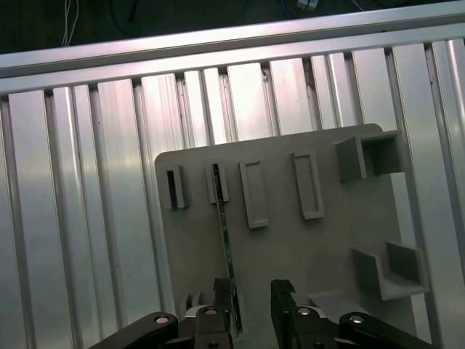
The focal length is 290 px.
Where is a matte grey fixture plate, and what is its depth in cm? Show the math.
Position in the image: (301, 243)
Endpoints: (169, 258), (398, 227)
Apparent size = √((398 - 169)² + (258 - 227)²) = 231 px
Physical size ≈ 20.4 cm
Depth = focal length · physical size / apparent size = 290 · 20.4 / 231 = 25.6 cm
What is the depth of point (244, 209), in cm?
25.0
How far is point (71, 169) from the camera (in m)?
0.256
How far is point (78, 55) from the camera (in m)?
0.258
